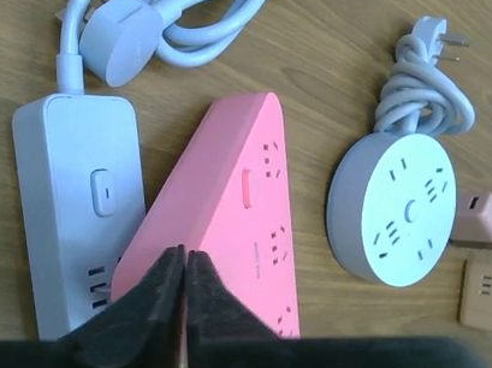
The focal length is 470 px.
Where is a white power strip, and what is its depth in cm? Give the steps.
Pixel: (76, 142)
Edge pixels: (24, 220), (143, 206)
Span in pixels = √((143 − 24)² + (220 − 206)²) = 120 px
True span ≈ 4.6 cm
Depth = focal length × true span ÷ span in pixels = 470 × 4.6 ÷ 120 = 18.0 cm
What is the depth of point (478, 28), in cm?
41.2
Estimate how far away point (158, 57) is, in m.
0.212
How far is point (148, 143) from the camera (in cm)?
22.7
